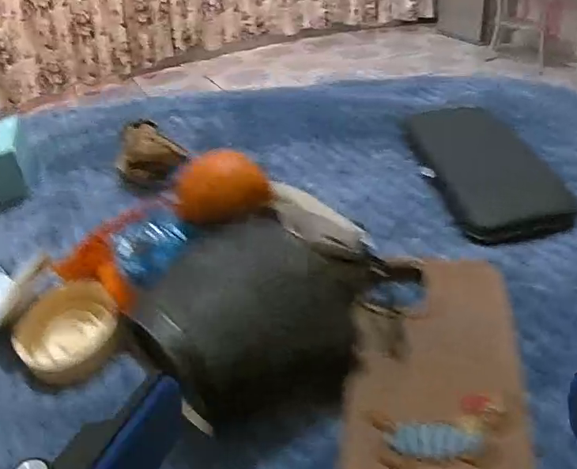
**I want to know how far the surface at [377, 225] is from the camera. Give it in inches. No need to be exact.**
~12 inches

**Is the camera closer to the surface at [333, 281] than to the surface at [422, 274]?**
Yes

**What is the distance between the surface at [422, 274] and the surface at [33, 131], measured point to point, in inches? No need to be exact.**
~16 inches

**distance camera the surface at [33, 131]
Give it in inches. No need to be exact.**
~18 inches

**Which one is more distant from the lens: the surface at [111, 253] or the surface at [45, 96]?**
The surface at [45, 96]

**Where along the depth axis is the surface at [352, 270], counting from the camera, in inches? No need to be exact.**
~8 inches

